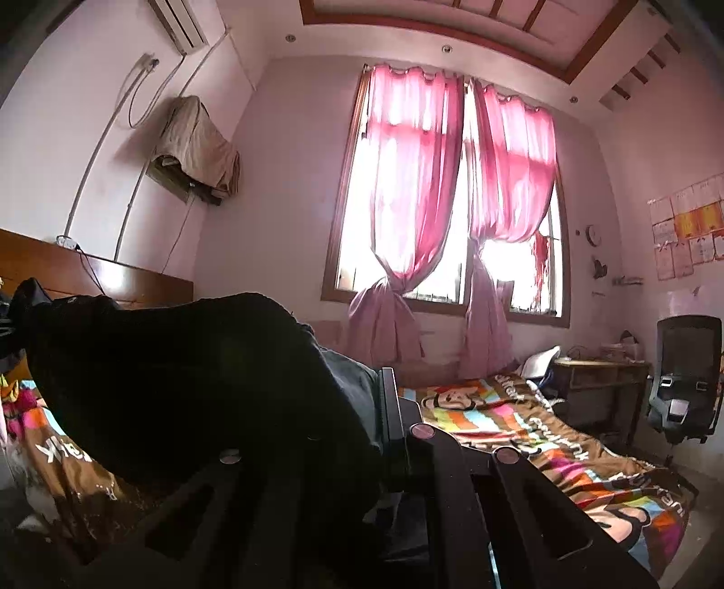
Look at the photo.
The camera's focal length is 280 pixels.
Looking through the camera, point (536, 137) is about 1.73 meters away.
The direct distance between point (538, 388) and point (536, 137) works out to 2.03 meters.
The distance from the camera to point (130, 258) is 1.02 meters.
